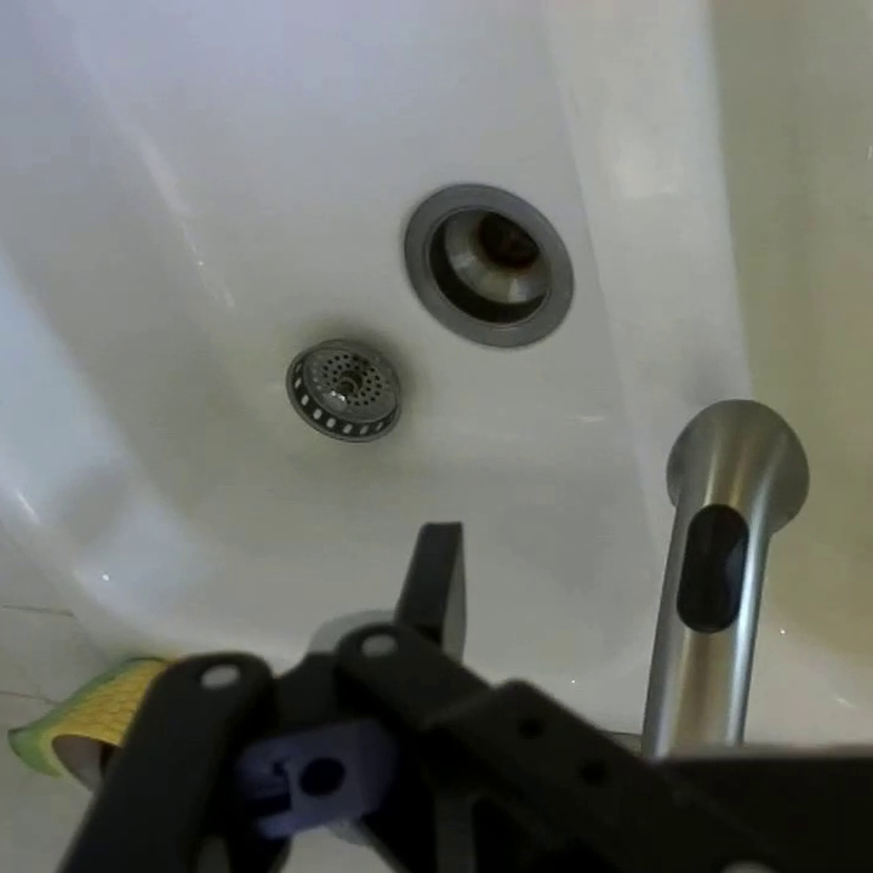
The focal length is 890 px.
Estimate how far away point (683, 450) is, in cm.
33.1
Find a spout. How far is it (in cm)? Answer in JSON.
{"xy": [737, 474], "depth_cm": 30.7}
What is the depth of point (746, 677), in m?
0.281
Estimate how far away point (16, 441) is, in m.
0.524
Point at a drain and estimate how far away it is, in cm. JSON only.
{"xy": [344, 389], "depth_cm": 63.9}
